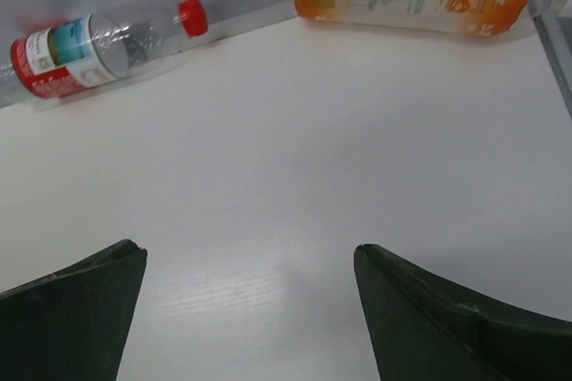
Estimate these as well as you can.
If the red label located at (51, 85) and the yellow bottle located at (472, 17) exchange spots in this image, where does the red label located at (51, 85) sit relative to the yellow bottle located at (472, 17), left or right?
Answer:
Right
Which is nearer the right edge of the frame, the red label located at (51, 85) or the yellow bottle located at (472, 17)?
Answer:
The yellow bottle
